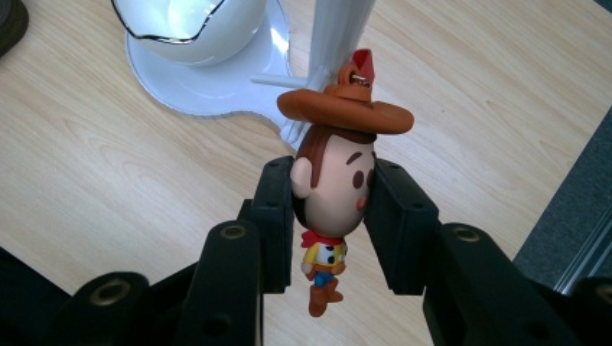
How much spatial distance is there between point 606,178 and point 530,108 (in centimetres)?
101.2

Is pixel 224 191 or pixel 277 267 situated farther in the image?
pixel 224 191

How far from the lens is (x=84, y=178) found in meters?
0.325

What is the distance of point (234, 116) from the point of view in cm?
33.4

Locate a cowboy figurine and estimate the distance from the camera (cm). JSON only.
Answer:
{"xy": [335, 179], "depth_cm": 9.1}

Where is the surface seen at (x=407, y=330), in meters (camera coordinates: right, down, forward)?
(0.109, 0.168, 0.332)

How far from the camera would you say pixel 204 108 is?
0.320 metres

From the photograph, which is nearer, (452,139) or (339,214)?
(339,214)

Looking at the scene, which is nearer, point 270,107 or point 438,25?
point 270,107

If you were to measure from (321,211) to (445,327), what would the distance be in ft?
0.138

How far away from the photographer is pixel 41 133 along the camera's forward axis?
0.325 m

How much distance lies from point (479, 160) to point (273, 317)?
280 mm

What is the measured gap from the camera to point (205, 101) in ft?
1.052

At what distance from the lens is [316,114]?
0.290 feet

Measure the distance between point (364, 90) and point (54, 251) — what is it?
14.68 inches

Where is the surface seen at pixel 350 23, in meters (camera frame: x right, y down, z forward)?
(0.016, -0.053, 0.112)

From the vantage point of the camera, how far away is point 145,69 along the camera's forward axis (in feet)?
1.047

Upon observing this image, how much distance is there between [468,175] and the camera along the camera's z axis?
0.344 metres
